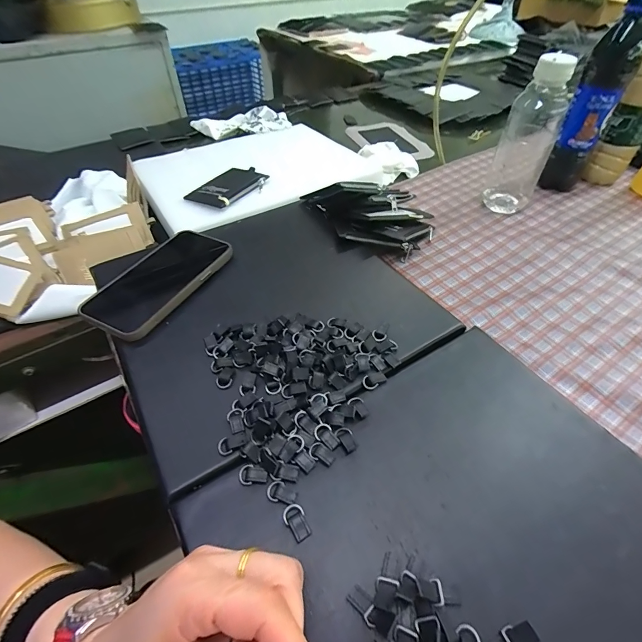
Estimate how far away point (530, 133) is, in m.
0.45
